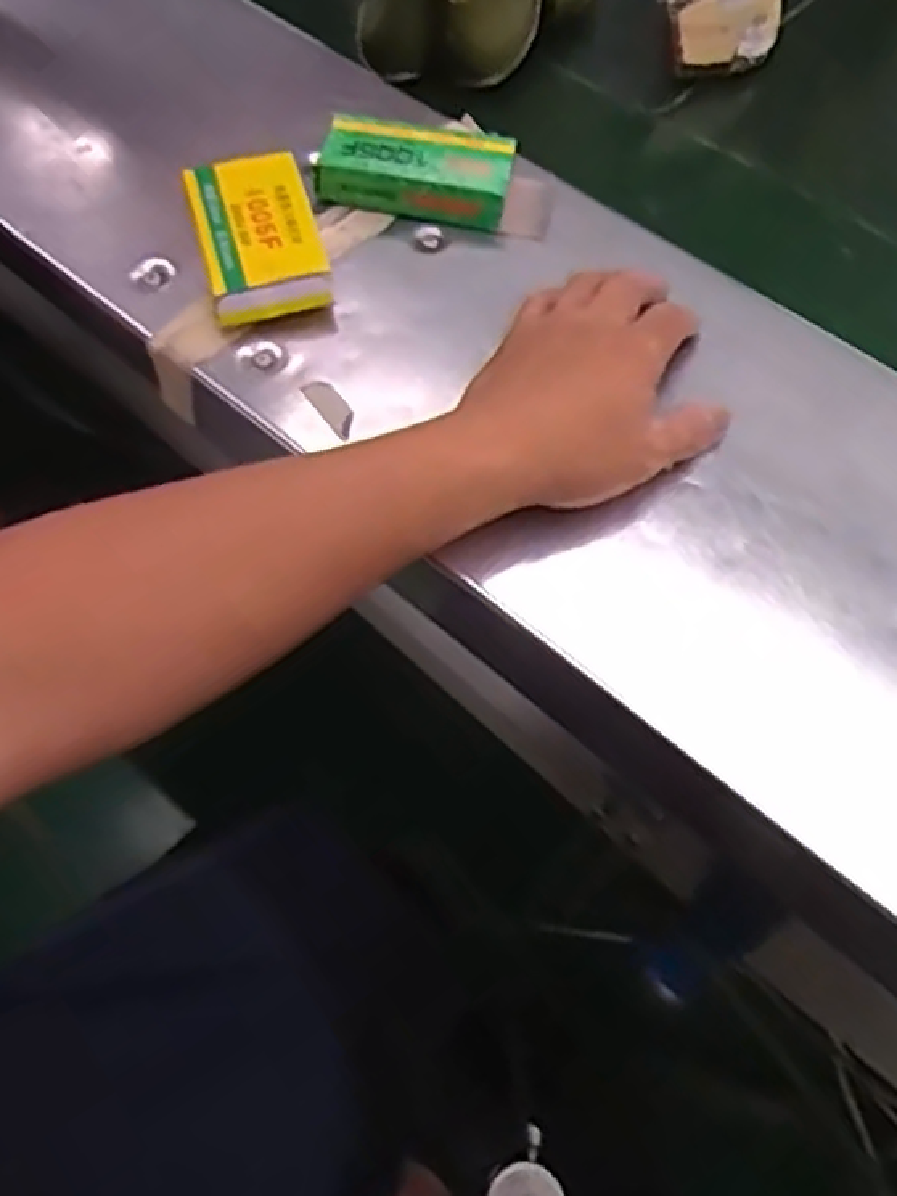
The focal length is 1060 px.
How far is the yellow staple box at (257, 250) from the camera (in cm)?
56.8
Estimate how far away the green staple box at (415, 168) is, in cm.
60.2
